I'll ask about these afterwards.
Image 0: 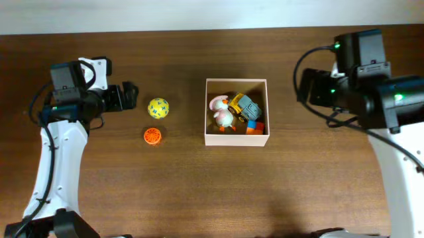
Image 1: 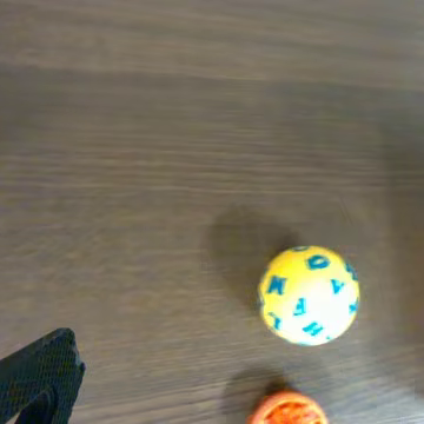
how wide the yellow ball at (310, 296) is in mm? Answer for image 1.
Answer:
65 millimeters.
